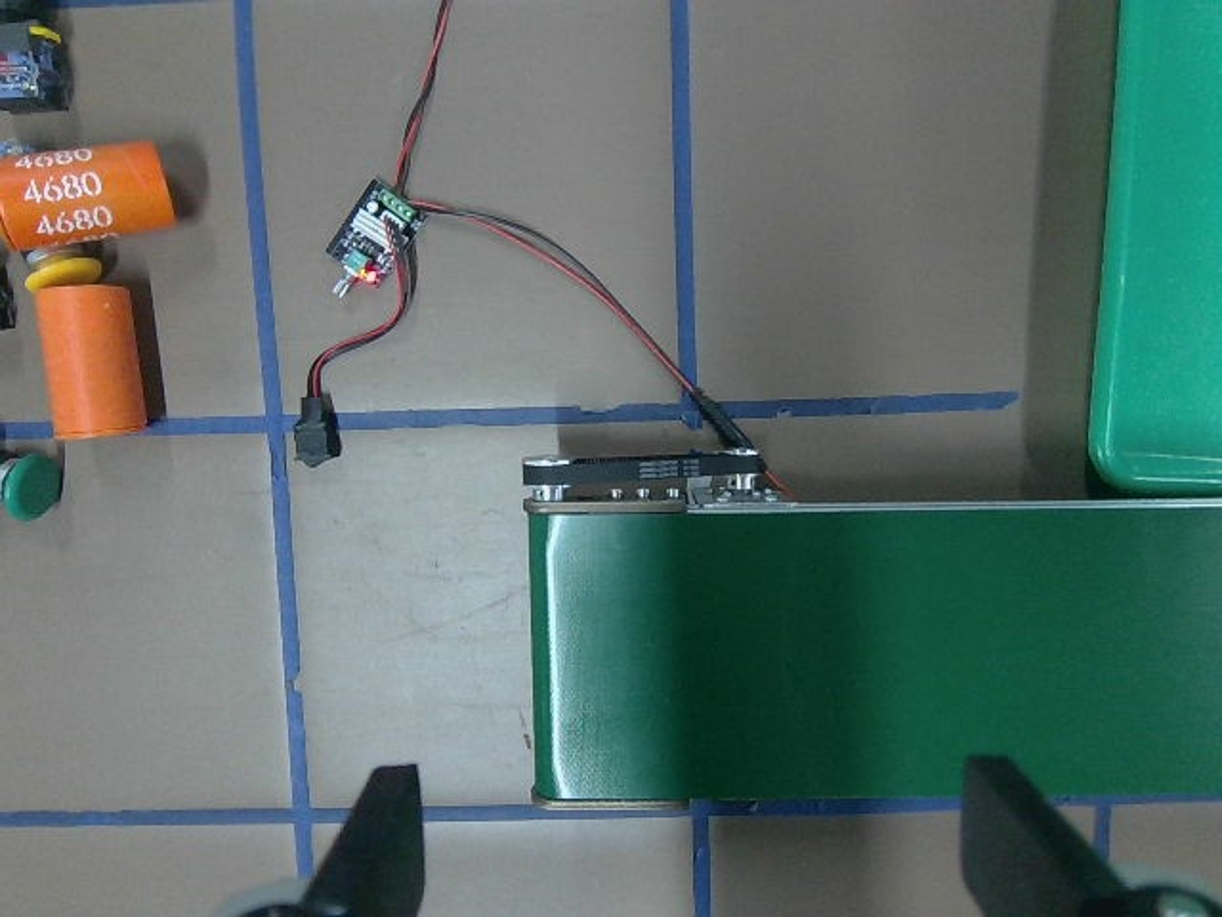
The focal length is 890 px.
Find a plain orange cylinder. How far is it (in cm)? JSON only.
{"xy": [90, 358], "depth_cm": 47.5}
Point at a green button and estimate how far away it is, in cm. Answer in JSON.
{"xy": [31, 486], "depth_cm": 49.7}
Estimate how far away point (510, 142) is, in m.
0.489
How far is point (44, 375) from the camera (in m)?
0.513
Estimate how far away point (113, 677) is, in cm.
52.7
